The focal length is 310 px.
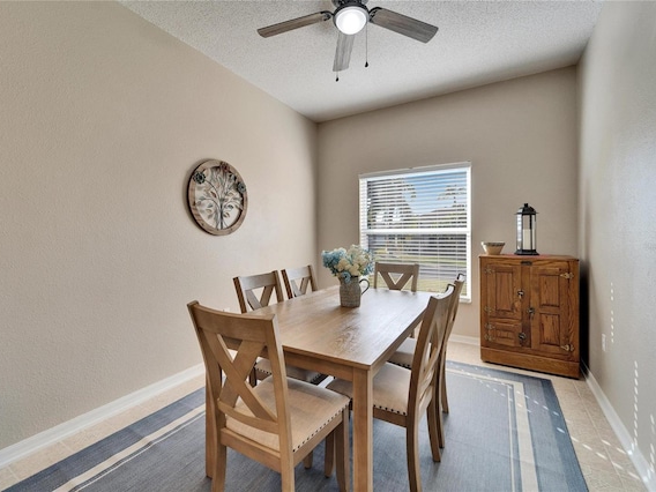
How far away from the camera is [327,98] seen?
3778mm

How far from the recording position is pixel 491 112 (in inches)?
137

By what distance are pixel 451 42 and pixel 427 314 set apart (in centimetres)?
249

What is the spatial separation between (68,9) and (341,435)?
2.98 meters

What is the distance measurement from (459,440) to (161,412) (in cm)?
200

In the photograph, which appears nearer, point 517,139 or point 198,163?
point 198,163

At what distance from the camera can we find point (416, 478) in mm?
1450

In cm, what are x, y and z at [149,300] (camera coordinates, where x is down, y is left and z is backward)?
(43, 142, -243)

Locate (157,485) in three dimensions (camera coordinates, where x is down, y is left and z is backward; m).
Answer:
(1.21, 0.86, -1.55)

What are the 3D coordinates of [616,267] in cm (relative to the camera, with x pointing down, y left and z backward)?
(14, -183, -209)

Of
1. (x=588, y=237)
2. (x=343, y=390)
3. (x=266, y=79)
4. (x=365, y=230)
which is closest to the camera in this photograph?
(x=343, y=390)

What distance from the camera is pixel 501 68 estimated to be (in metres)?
3.17

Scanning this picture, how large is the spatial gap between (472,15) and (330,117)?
7.39ft

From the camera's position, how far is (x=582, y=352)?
2895 mm

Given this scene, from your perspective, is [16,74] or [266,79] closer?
[16,74]

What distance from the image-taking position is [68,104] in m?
1.95

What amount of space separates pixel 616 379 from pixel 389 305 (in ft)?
4.86

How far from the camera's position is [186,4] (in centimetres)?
220

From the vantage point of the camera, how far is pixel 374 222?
423 centimetres

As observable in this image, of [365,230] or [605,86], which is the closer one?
[605,86]

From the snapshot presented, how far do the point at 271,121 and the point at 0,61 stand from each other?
2383mm

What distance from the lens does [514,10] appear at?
7.73 ft

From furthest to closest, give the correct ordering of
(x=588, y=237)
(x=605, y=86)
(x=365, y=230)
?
(x=365, y=230), (x=588, y=237), (x=605, y=86)
